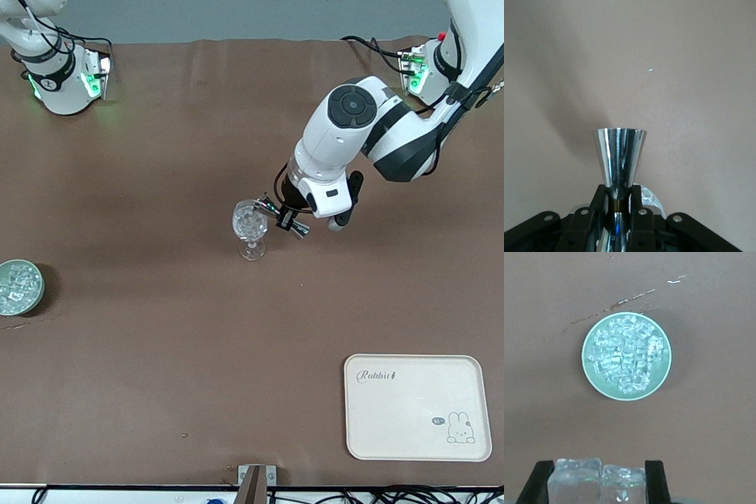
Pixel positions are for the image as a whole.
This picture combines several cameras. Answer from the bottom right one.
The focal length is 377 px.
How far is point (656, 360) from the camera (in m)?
0.583
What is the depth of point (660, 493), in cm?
12.8
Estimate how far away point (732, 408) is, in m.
0.623
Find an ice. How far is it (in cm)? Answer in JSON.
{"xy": [624, 356], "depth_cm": 58.9}
